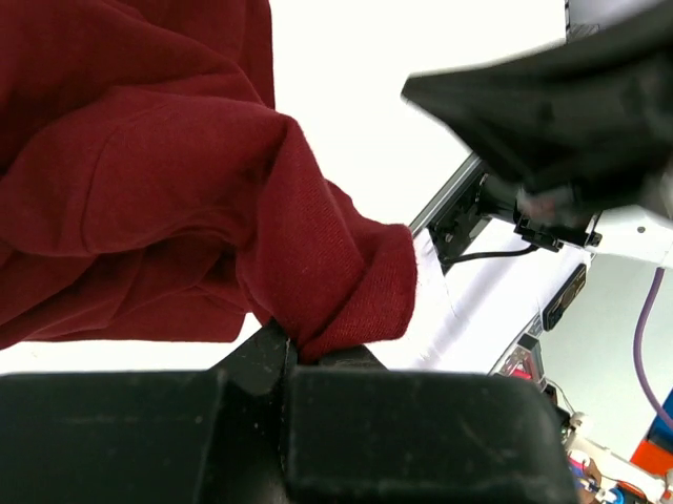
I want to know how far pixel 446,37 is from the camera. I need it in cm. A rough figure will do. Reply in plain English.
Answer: The distance between the lens and pixel 446,37 is 40 cm.
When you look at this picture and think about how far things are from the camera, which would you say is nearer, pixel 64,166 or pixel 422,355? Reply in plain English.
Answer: Between pixel 64,166 and pixel 422,355, the lens is nearest to pixel 64,166.
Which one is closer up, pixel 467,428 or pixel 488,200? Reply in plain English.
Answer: Between pixel 467,428 and pixel 488,200, the one closer to the camera is pixel 467,428.
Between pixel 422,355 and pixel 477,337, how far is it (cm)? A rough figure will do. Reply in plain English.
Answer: The vector from pixel 477,337 to pixel 422,355 has a length of 16 cm.
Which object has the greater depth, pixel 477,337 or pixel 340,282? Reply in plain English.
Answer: Given pixel 477,337 and pixel 340,282, the farther one from the lens is pixel 477,337.
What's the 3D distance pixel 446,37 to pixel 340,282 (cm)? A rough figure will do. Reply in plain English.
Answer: The segment joining pixel 446,37 and pixel 340,282 has a length of 39 cm.
